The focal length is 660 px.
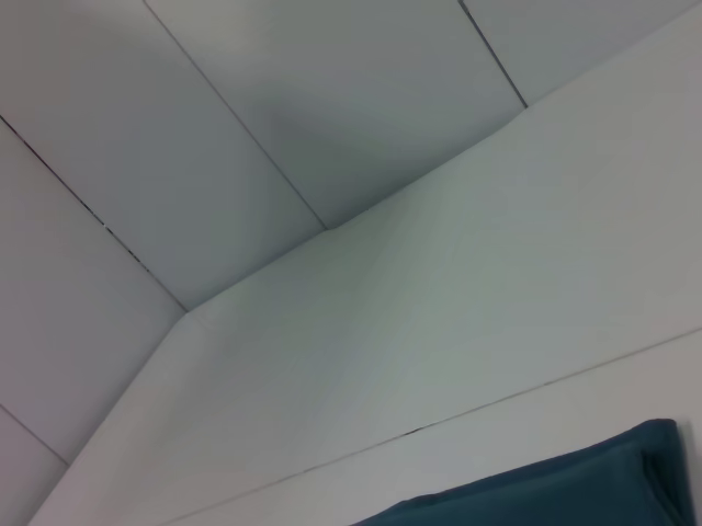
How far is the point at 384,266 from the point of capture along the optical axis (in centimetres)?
82.5

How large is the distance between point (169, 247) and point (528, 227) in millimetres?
766

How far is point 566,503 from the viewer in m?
0.359

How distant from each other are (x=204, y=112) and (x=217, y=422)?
514 millimetres

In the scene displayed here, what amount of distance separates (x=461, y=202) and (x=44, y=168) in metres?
0.776

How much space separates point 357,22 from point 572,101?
31.0 cm

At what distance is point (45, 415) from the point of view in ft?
3.432

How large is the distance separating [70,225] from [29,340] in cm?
22.7

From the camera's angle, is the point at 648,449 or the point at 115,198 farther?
the point at 115,198

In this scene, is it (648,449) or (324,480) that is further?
(324,480)

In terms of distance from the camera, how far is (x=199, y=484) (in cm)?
68.5

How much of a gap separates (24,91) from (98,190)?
7.70 inches

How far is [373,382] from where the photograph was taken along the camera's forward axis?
61.5 centimetres

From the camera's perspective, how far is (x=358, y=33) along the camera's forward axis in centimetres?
93.1

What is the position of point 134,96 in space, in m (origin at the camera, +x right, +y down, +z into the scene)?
(-0.357, -0.271, 1.072)

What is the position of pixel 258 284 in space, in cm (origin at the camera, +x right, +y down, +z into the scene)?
(-16.9, 3.1, 113.5)

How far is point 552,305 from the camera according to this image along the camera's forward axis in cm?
52.9

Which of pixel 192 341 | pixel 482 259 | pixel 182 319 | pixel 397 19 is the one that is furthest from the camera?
pixel 182 319

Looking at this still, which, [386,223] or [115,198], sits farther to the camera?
[115,198]

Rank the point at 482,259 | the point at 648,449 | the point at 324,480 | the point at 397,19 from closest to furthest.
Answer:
the point at 648,449
the point at 324,480
the point at 482,259
the point at 397,19

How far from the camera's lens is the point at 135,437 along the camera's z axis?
3.051ft

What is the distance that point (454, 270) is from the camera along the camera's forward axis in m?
0.690

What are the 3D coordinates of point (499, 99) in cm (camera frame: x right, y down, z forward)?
(19.9, -23.4, 93.3)
